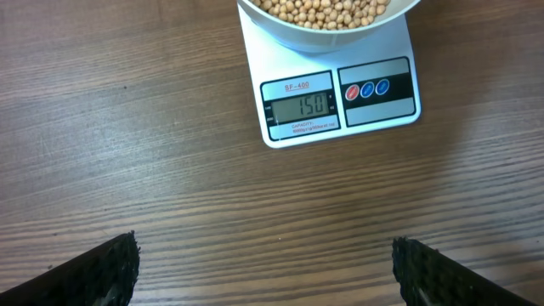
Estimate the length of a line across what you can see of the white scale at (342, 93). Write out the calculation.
Real span ≈ 15.1 cm
Edge pixels: (252, 79), (411, 49)
Span in pixels = √((411 - 252)² + (79 - 49)²) = 162 px
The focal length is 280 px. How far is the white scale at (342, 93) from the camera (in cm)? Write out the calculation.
Distance from the camera = focal length · real span / span in pixels = 280 · 15.1 / 162 = 26.1 cm
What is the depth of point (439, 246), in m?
0.270
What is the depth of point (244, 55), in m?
0.279
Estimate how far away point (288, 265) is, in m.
0.271
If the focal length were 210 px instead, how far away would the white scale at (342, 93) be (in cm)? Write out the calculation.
Distance from the camera = focal length · real span / span in pixels = 210 · 15.1 / 162 = 19.6 cm
